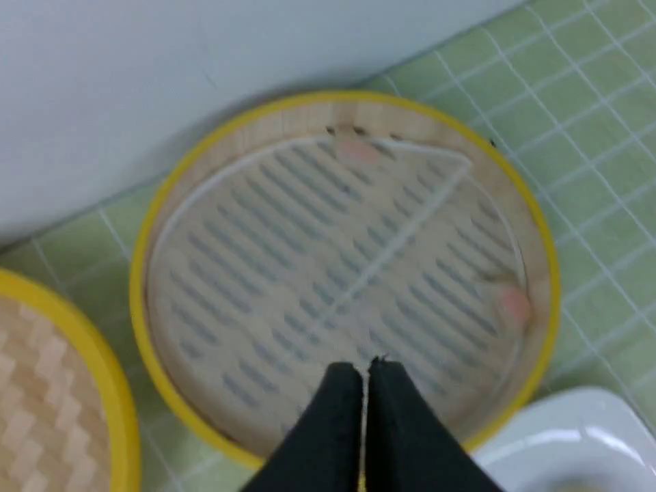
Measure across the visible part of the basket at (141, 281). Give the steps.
Real span ≈ 25.9 cm
Edges: (129, 291), (556, 260)
Span in pixels = sqrt((556 - 129)^2 + (291 - 260)^2) = 428 px
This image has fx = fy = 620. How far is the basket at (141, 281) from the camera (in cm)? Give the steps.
Depth = focal length * real span / span in pixels = 620 * 25.9 / 428 = 37.5 cm
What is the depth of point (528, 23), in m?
0.52
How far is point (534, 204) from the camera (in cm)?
39.8
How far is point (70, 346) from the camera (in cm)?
34.2
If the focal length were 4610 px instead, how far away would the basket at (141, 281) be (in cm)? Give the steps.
Depth = focal length * real span / span in pixels = 4610 * 25.9 / 428 = 279.0 cm
